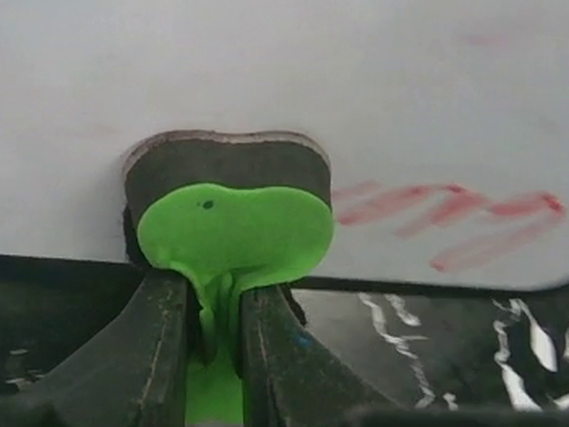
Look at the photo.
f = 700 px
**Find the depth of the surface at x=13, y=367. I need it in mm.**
Roughly 175mm.

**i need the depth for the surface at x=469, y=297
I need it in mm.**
About 222mm from the camera.

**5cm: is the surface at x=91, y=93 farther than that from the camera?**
yes

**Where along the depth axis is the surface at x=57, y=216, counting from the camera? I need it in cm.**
Roughly 13.1cm.

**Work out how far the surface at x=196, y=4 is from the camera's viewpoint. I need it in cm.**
Its depth is about 9.6cm.

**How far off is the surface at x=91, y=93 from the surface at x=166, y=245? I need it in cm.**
Roughly 3.0cm.

